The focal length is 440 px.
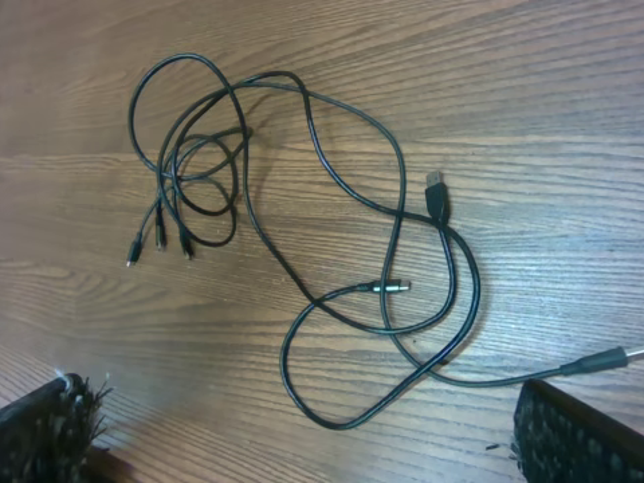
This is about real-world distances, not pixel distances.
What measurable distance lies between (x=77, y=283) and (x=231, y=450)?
31.2 centimetres

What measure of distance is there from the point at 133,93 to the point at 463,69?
43.1 centimetres

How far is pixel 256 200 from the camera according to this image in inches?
17.23

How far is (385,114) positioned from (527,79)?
0.378 feet

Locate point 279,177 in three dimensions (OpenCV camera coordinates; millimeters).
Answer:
(-42, -63, 431)

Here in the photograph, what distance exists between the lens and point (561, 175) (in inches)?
12.31

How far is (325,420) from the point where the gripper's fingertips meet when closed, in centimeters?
28.5

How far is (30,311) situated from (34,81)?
406mm

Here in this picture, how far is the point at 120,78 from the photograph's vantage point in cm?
60.0

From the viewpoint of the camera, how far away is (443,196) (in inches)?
13.54

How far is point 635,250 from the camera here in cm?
28.3

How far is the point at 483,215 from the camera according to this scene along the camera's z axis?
33.2 centimetres

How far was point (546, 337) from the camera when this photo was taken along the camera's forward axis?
0.297 meters

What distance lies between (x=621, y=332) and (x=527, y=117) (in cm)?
16.4

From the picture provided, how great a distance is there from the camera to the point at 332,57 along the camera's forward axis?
0.432 m

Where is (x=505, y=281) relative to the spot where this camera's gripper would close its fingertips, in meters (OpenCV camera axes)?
(0.134, -0.006, 0.221)

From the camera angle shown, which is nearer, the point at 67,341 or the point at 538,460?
the point at 538,460

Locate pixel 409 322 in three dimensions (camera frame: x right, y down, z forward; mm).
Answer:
(68, 63, 341)

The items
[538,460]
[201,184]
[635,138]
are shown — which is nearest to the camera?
[538,460]

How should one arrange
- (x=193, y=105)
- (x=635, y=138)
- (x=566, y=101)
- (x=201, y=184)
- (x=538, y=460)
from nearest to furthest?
(x=538, y=460) → (x=635, y=138) → (x=566, y=101) → (x=201, y=184) → (x=193, y=105)

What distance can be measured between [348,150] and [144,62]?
361 mm

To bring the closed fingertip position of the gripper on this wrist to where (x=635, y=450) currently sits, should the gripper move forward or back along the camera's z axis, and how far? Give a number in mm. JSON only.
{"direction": "back", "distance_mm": 30}

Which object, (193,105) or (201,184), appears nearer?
(201,184)

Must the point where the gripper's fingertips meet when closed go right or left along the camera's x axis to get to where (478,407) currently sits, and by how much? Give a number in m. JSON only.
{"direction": "right", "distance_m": 0.112}

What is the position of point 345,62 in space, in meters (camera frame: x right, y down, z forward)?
(0.023, -0.175, 0.423)

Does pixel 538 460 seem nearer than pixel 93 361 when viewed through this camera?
Yes

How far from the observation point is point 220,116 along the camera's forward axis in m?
0.489
